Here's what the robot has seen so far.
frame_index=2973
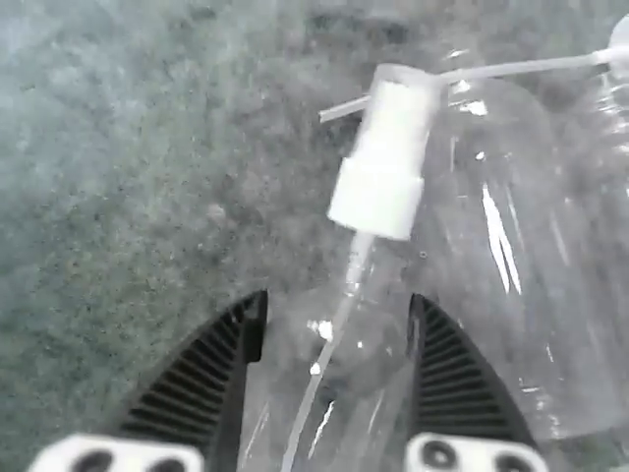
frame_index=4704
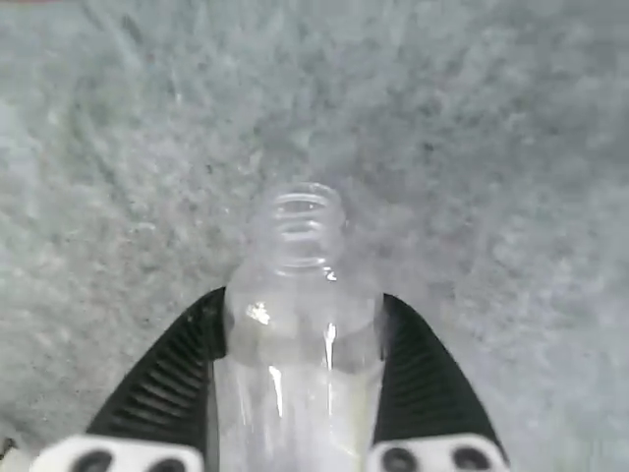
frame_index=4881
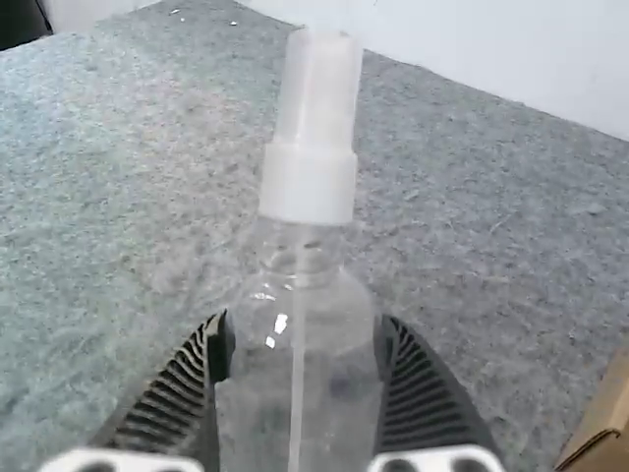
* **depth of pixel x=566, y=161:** 0.34 m.
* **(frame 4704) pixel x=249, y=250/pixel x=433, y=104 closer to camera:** Pixel x=433, y=104.
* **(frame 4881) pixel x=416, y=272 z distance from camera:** 0.26 m.
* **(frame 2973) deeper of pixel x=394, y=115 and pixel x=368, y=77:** Pixel x=368, y=77.
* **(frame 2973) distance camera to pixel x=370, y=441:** 0.15 m.
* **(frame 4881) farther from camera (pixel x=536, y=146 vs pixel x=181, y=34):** Pixel x=181, y=34.
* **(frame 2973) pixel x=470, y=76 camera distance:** 0.16 m.
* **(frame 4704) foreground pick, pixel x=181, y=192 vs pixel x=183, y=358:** Pixel x=183, y=358.
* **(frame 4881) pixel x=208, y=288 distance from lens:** 0.25 m.
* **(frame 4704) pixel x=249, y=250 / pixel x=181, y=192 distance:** 0.03 m.
